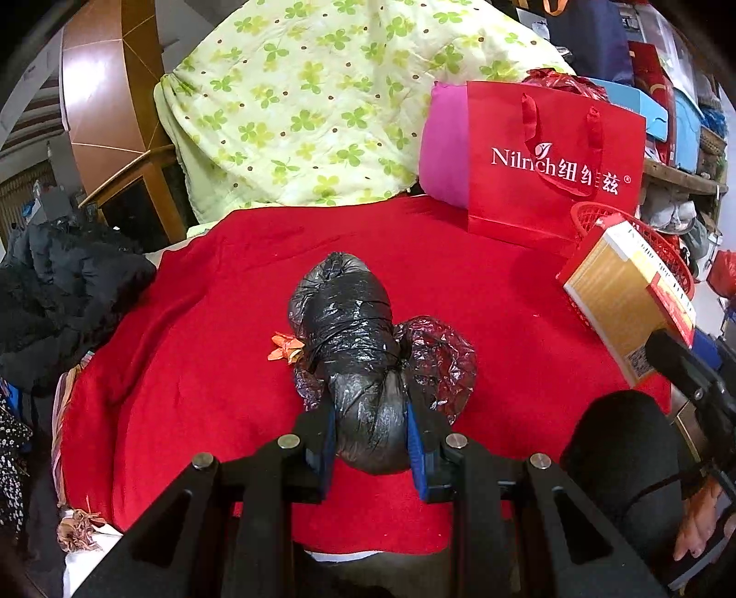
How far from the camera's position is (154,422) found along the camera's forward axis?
0.34m

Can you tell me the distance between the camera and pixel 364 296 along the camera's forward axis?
0.14 m

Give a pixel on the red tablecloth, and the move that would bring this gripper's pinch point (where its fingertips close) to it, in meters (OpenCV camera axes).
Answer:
(193, 350), offset (-0.322, 0.030, 0.320)

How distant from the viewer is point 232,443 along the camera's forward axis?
29.9cm

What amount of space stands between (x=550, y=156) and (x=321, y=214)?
626 millimetres

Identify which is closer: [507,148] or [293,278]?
[507,148]

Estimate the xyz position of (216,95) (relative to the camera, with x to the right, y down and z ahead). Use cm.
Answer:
(-58.2, -84.8, 72.4)

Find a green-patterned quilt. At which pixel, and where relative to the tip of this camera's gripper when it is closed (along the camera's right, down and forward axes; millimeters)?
(331, 101), offset (-136, -848, 716)

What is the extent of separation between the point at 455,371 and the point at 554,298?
0.35m

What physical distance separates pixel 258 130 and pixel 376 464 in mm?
1133

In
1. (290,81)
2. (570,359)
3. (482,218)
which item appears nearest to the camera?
(570,359)

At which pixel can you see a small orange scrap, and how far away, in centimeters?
(285, 347), 39.6 centimeters

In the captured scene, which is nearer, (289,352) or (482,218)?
(289,352)

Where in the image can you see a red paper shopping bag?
(552, 170)

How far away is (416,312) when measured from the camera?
1.365 ft

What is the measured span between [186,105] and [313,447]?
1.26 meters

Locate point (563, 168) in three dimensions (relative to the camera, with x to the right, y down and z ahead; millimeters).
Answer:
(351, -264, 365)

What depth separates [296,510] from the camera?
251 millimetres

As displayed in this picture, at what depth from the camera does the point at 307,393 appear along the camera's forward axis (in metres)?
0.12

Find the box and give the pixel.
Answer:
(626,304)

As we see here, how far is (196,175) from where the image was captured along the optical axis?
890 mm

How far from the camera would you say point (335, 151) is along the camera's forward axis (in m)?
0.92

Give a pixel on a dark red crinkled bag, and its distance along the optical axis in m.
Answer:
[442,359], 0.156 m
